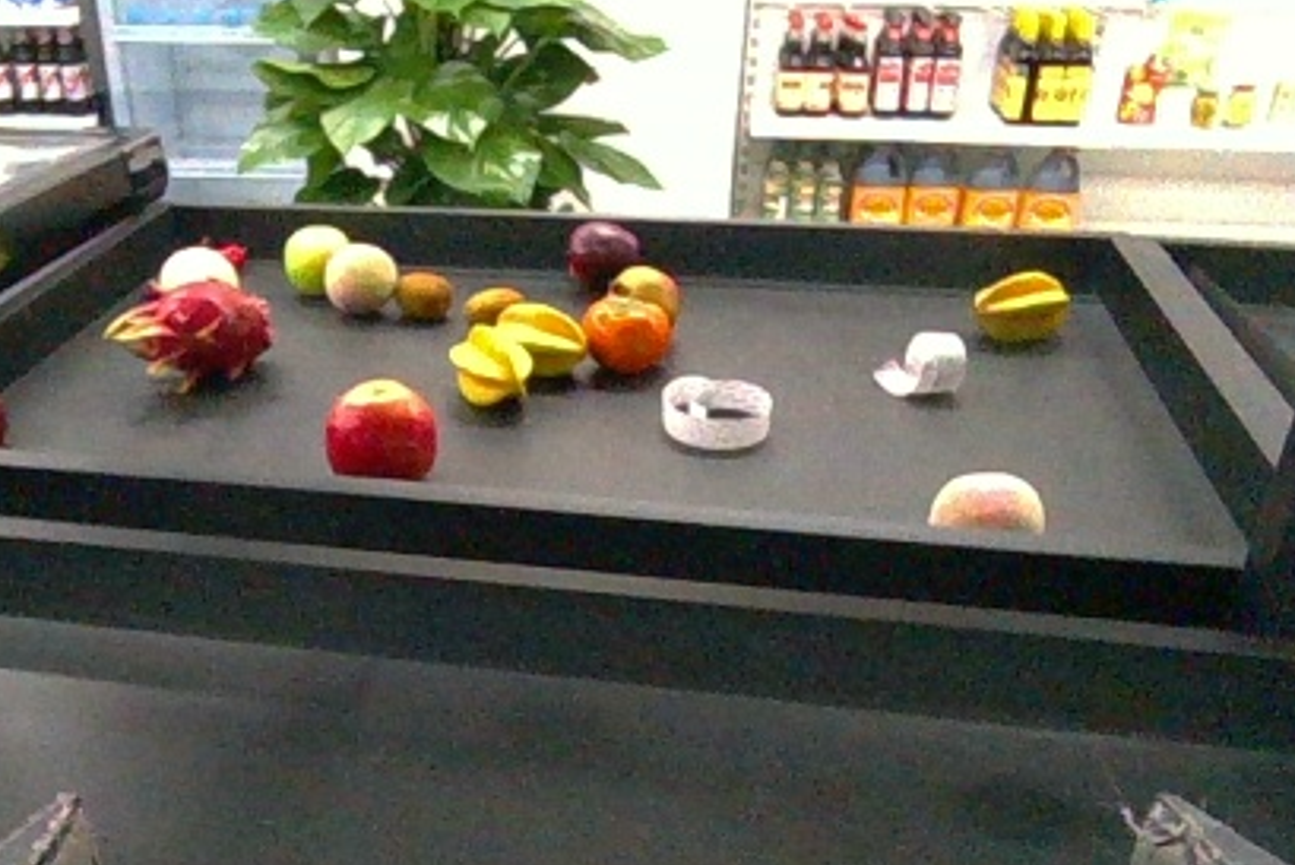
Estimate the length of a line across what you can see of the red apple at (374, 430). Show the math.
Actual size: about 9.1 cm
Edge pixels: (327, 430), (435, 430)
Size in the image = 435 - 327 = 108 px
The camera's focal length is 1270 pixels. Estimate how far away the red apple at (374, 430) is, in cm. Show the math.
Distance from the camera = focal length * actual size / size in the image = 1270 * 9.1 / 108 = 107.0 cm
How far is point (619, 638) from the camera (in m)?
0.817
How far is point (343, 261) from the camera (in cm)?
142.6
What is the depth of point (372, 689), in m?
0.830
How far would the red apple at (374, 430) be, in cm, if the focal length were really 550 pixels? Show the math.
Distance from the camera = focal length * actual size / size in the image = 550 * 9.1 / 108 = 46.3 cm
